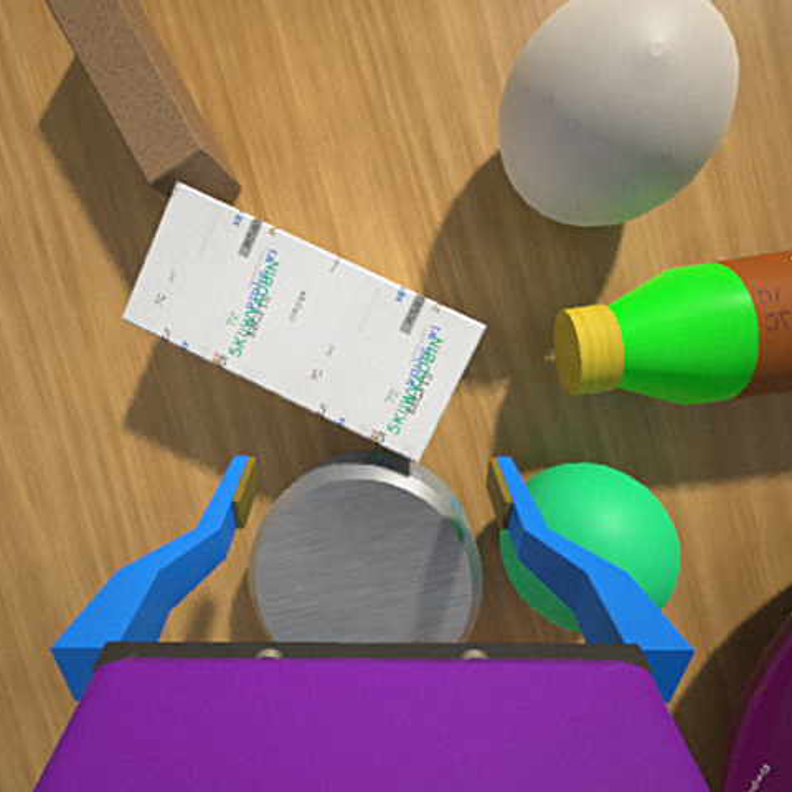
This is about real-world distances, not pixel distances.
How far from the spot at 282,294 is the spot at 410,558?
Roughly 100 mm

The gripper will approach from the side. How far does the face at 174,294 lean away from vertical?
Roughly 90°

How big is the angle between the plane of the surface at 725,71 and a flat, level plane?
Roughly 39°

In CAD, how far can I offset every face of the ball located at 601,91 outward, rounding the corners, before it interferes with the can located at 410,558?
Roughly 99 mm

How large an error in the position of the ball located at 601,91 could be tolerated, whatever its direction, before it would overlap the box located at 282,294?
Roughly 42 mm

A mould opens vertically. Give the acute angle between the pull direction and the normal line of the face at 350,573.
Roughly 0°

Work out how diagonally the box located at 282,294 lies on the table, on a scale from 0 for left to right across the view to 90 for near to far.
Roughly 26°

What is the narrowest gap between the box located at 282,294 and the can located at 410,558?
Roughly 6 mm

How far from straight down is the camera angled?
Roughly 5°

